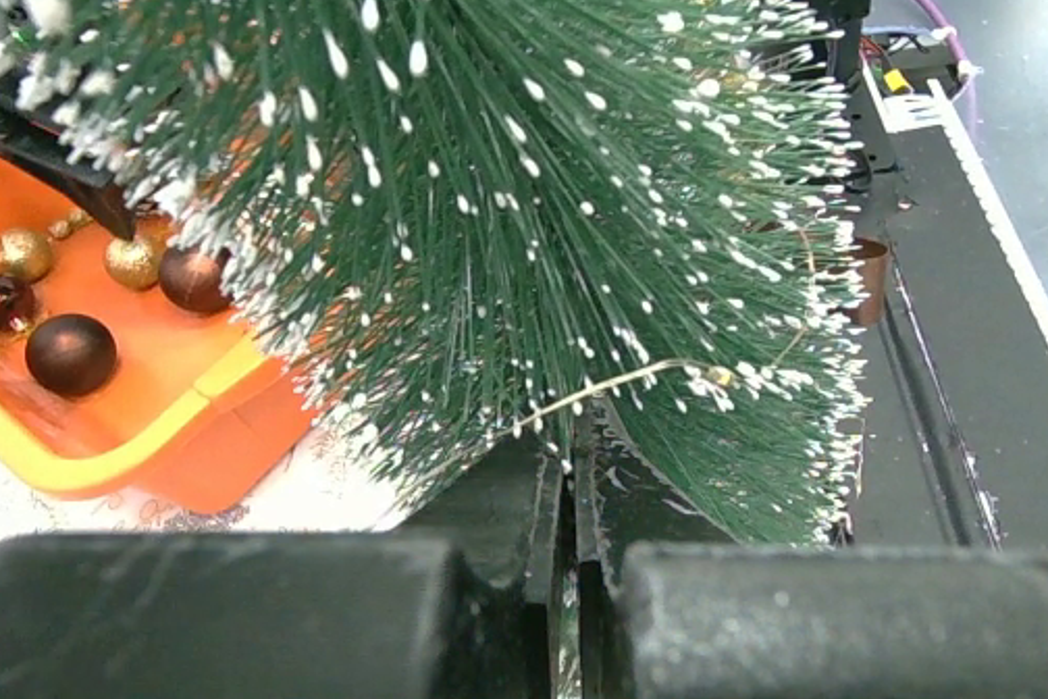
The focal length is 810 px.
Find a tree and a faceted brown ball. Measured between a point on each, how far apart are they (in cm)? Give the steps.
Tree: at (431, 44), depth ≈ 8.2 cm
Faceted brown ball: at (69, 350), depth ≈ 47.7 cm
Offset in the image plane ≈ 29.3 cm
Depth offset = 47.7 - 8.2 = 39.5 cm
Total distance = √(offset in the image plane² + depth offset²) = √(29.3² + 39.5²) = 49.2 cm
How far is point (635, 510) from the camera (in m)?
0.088
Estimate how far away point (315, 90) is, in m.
0.082
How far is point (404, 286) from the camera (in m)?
0.097
